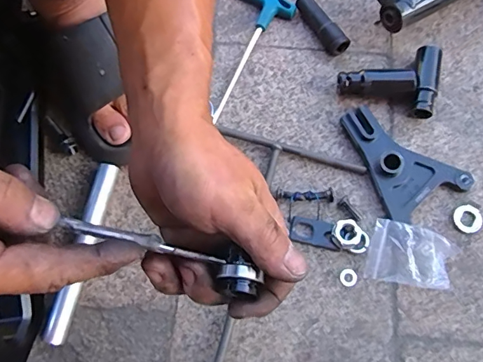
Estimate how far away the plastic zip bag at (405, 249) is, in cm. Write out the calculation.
Edge pixels: (371, 237), (455, 255)
Real size ≈ 8.0 cm
Size in the image = √((455 − 371)² + (255 − 237)²) = 86 px
Focal length ≈ 450 px
Depth = focal length × real size ÷ size in the image = 450 × 8.0 ÷ 86 = 41.9 cm
